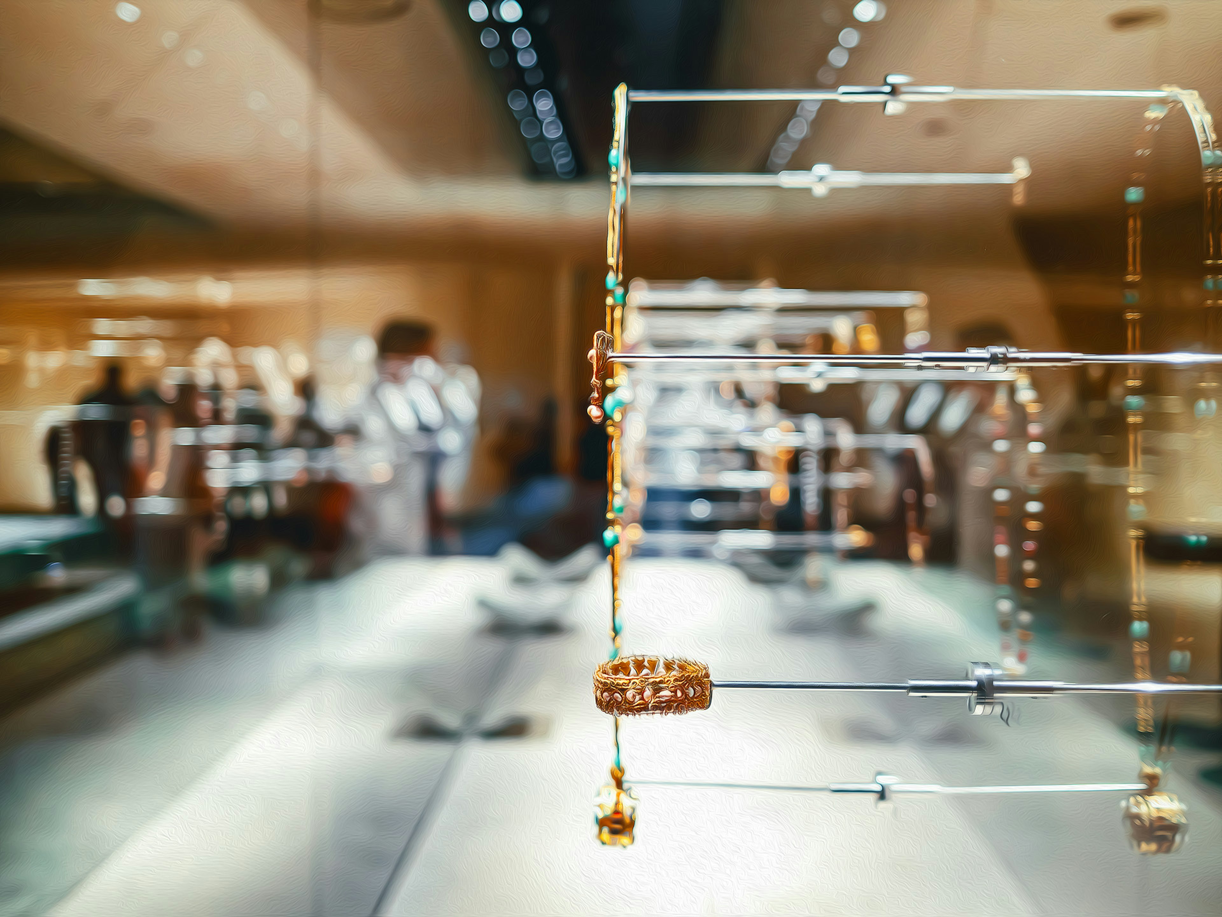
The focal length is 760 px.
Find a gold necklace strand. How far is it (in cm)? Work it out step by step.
Location: (614, 407)
Edges: (614, 841), (620, 89)
Span in pixels = √((620 - 614)² + (841 - 89)²) = 752 px
Physical span ≈ 16.5 cm
Distance from the camera = focal length × physical span / span in pixels = 760 × 16.5 / 752 = 16.7 cm
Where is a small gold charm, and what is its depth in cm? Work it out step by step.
Location: (598, 373)
Edges: (594, 422), (601, 331)
Span in pixels = √((601 - 594)² + (422 - 331)²) = 91 px
Physical span ≈ 1.9 cm
Distance from the camera = focal length × physical span / span in pixels = 760 × 1.9 / 91 = 15.9 cm
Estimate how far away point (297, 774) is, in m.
0.231
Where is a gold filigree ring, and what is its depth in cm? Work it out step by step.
Location: (651, 686)
Edges: (594, 686), (711, 685)
Span in pixels = √((711 - 594)² + (686 - 685)²) = 117 px
Physical span ≈ 2.4 cm
Distance from the camera = focal length × physical span / span in pixels = 760 × 2.4 / 117 = 15.6 cm
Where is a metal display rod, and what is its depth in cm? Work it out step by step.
Location: (887, 94)
Edges: (628, 94), (1181, 94)
Span in pixels = 1181 - 628 = 553 px
Physical span ≈ 12.8 cm
Distance from the camera = focal length × physical span / span in pixels = 760 × 12.8 / 553 = 17.6 cm
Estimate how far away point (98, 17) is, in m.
0.183
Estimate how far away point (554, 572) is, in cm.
25.6
